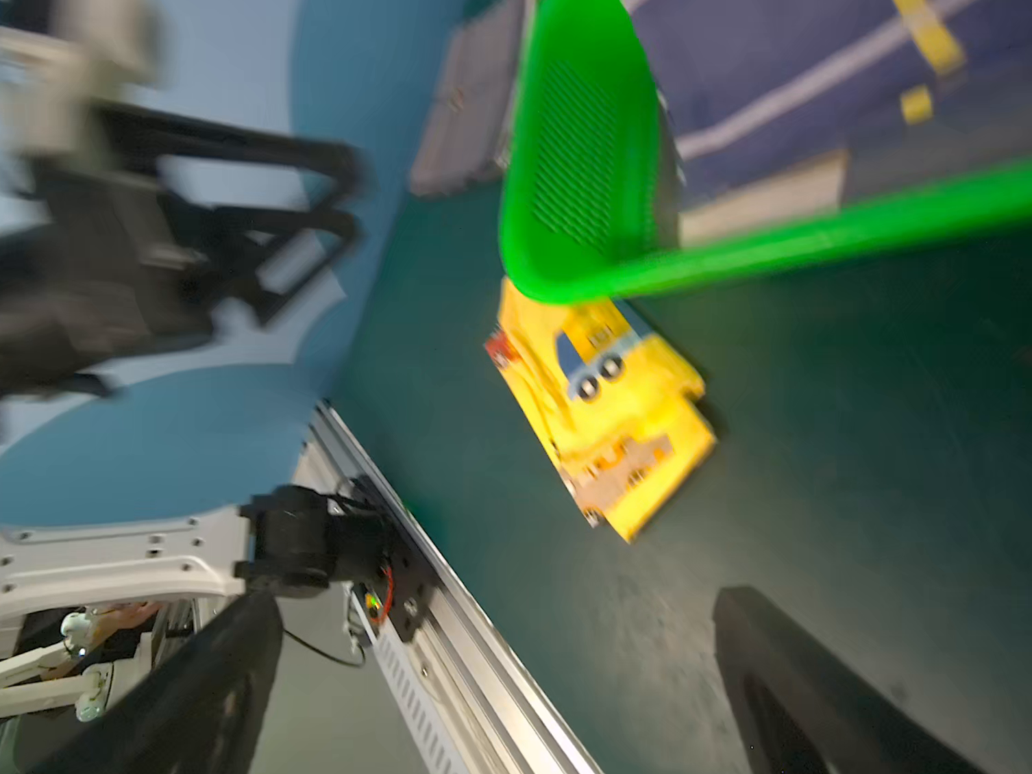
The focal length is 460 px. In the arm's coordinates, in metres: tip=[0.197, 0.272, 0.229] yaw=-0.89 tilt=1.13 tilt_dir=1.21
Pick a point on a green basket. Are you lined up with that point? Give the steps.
Green basket: at (592, 168)
Spot straight below the gripper: (811, 614)
Offset right in the image ≈ -0.064 m
Offset up in the image ≈ 0.298 m
Image right, in the arm's axes = (cos(yaw), sin(yaw)) = (cos(-0.89), sin(-0.89)) = (0.629, -0.777)
Image up, in the arm's axes = (-sin(yaw), cos(yaw)) = (0.777, 0.629)
Move = offset right × image right + offset up × image up = -0.064 × (0.629, -0.777) + 0.298 × (0.777, 0.629) = (0.191, 0.237) m
New position = tip + move = (0.197, 0.272) + (0.191, 0.237) = (0.388, 0.509) m
Length of the move = √(0.191² + 0.237²) = 0.304 m
Lined up (within 0.02 m)? 0.304 ≥ 0.02, so no
